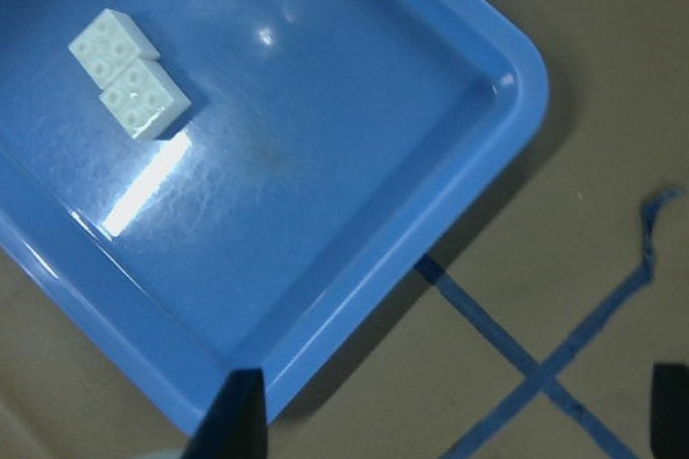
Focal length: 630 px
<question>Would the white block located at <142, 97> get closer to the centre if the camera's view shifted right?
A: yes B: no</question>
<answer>B</answer>
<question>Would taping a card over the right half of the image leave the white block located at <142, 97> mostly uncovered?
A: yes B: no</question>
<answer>A</answer>
